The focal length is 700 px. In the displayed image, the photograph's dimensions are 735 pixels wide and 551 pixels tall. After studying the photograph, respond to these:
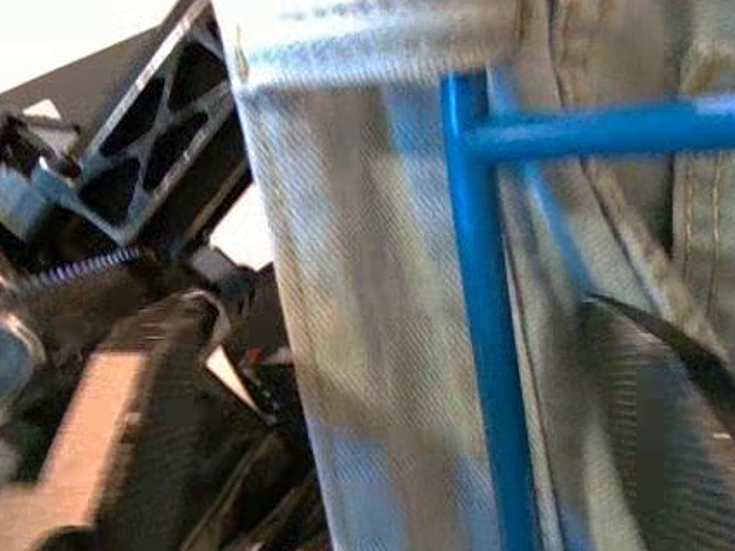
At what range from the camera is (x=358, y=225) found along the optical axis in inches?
4.40

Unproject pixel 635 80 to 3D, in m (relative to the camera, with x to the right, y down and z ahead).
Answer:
(0.039, -0.029, 0.102)

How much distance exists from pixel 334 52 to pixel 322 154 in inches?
0.65

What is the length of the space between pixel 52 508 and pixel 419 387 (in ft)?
0.20

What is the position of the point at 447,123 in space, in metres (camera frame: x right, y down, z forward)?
(0.011, -0.022, 0.098)

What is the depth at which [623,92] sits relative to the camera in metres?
0.10

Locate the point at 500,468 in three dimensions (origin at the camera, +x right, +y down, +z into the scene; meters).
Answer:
(0.020, 0.029, 0.109)

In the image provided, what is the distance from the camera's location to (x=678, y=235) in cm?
11.2

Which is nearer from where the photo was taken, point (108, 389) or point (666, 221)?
point (108, 389)

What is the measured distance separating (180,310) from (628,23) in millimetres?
74

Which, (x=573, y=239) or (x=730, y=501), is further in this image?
(x=573, y=239)

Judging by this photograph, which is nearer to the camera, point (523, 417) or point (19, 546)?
point (19, 546)

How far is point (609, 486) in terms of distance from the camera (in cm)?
11.0

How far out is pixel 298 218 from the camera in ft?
0.36

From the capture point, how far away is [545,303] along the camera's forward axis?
10.4cm

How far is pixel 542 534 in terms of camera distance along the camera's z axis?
0.12 metres

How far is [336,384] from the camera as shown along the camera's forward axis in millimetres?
115

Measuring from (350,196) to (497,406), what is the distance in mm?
39

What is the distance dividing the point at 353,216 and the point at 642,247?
4.3 centimetres

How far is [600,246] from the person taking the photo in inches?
4.13
